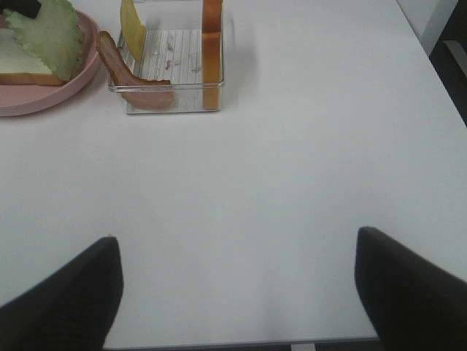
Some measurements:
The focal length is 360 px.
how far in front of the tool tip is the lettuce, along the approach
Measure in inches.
15.0 inches.
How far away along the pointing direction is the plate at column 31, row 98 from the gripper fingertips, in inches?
14.5 inches.
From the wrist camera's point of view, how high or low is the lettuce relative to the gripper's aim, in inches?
Up by 2.1 inches.
